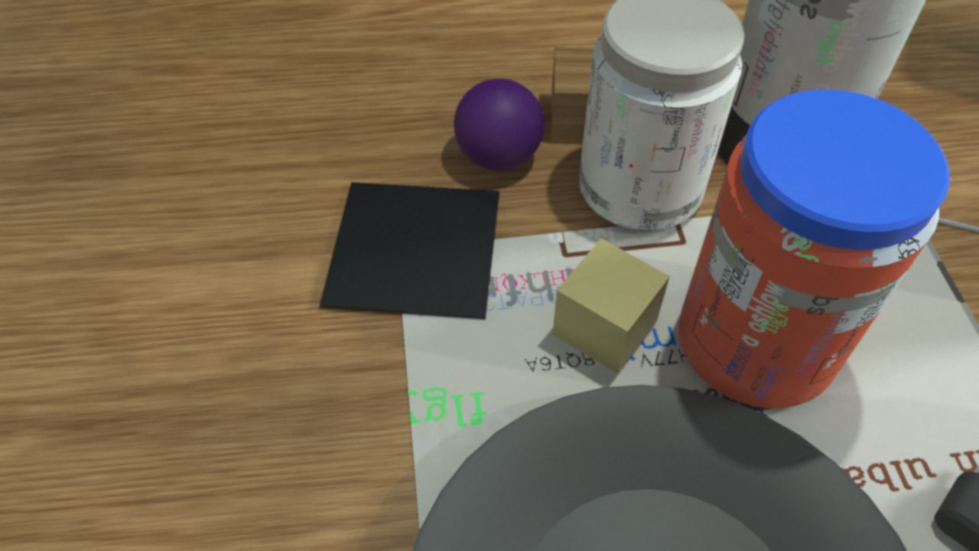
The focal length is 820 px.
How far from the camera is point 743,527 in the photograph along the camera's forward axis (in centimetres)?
38.2

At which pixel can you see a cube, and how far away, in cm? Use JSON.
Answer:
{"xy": [609, 304], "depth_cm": 41.1}

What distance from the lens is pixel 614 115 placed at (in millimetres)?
430

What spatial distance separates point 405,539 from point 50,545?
168mm

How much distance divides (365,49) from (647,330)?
305mm

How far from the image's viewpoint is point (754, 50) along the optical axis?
461 millimetres

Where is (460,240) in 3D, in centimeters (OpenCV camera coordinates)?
(-1.7, -2.1, 48.6)

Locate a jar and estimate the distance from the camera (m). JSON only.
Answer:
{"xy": [658, 108], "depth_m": 0.411}

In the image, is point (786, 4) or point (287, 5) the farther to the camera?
point (287, 5)

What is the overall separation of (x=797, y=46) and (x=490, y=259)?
0.203 m

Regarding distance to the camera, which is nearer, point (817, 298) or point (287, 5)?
point (817, 298)

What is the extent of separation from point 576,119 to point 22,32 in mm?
425

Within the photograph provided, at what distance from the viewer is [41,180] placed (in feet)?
1.721

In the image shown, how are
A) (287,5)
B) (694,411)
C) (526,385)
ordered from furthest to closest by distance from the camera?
(287,5), (526,385), (694,411)

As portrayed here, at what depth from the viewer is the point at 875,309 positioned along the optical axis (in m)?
0.356

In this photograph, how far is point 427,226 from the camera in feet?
1.618

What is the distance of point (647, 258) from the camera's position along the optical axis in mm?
481

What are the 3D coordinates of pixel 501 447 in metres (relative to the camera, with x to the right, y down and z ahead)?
(0.006, 0.082, 0.392)

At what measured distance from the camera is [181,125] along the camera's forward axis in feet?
1.816
